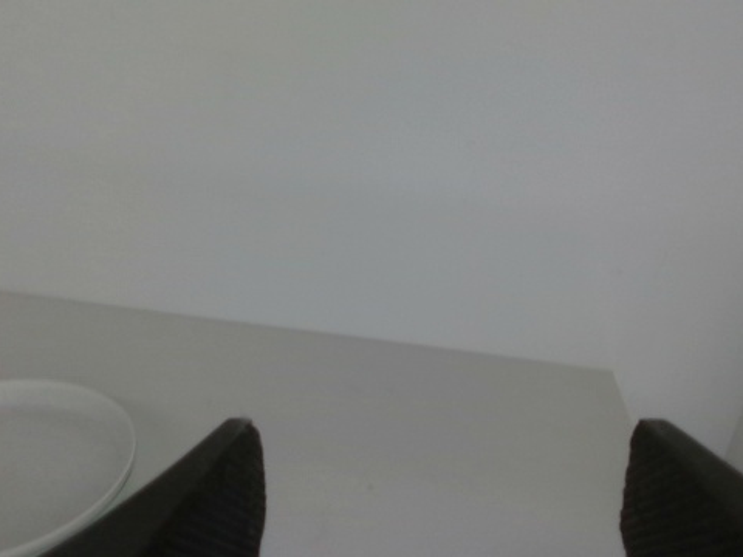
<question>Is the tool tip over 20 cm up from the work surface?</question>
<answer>yes</answer>
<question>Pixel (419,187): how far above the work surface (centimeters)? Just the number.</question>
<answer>16.8</answer>
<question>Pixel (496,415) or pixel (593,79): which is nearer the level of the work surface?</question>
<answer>pixel (496,415)</answer>
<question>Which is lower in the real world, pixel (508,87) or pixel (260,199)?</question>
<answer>pixel (260,199)</answer>
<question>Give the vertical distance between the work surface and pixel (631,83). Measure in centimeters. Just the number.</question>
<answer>28.5</answer>
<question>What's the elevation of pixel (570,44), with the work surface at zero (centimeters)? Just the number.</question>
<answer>31.0</answer>
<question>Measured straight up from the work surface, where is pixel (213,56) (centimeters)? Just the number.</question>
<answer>26.4</answer>
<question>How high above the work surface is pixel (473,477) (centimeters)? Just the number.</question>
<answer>0.0</answer>
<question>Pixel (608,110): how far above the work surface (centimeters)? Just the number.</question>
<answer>26.0</answer>
